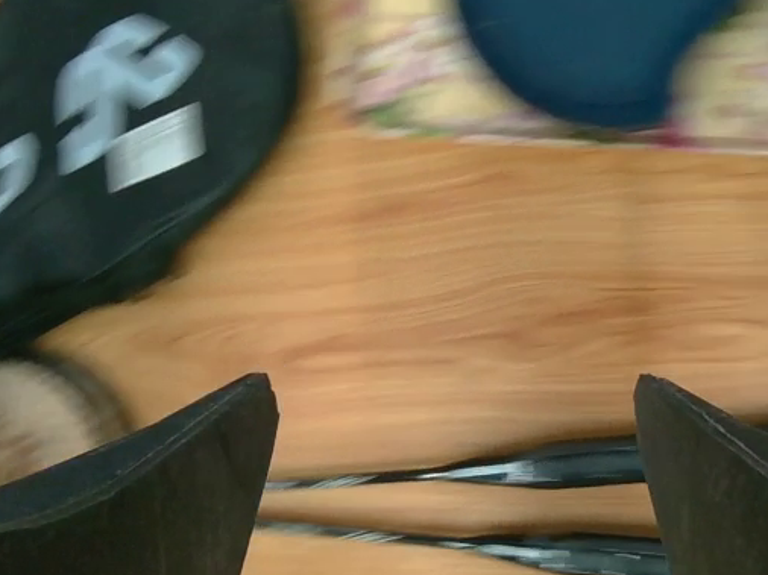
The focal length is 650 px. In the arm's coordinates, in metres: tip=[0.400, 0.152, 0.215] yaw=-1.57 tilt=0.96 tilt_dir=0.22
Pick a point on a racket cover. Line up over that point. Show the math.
Racket cover: pixel (102, 122)
Where the gripper would land: (566, 368)
Offset right in the image ~ -0.291 m
Offset up in the image ~ 0.156 m
Image right, in the arm's axes = (cos(yaw), sin(yaw)) = (cos(-1.57), sin(-1.57)) = (0.001, -1.000)
Image up, in the arm's axes = (-sin(yaw), cos(yaw)) = (1.000, 0.001)
Move = offset right * image right + offset up * image up = -0.291 * (0.001, -1.000) + 0.156 * (1.000, 0.001) = (0.156, 0.291) m
Goal = tip + move = (0.400, 0.152) + (0.156, 0.291) = (0.556, 0.443) m
Distance to move = sqrt(0.156**2 + 0.291**2) = 0.330 m
Lined up to begin with (within 0.02 m)? 0.330 >= 0.02, so no
